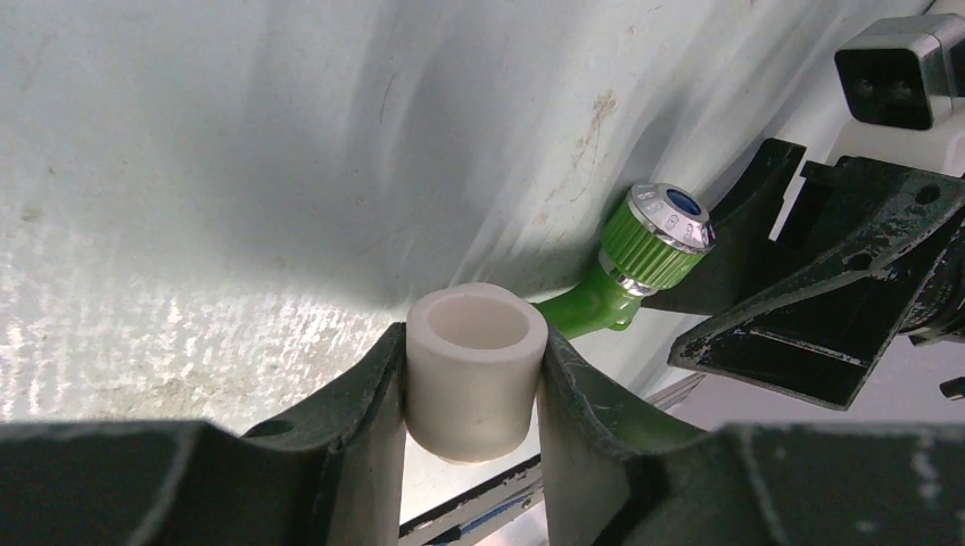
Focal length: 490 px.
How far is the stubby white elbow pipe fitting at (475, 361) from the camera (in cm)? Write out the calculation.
Actual size ≈ 4.4 cm
Edges: (474, 462), (477, 284)
Size in pixels = √((477 − 474)² + (462 − 284)²) = 178 px
Depth = focal length × actual size / size in pixels = 490 × 4.4 / 178 = 12.1 cm
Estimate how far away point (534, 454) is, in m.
0.41
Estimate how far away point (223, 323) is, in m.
0.12
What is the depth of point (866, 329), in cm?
20.3
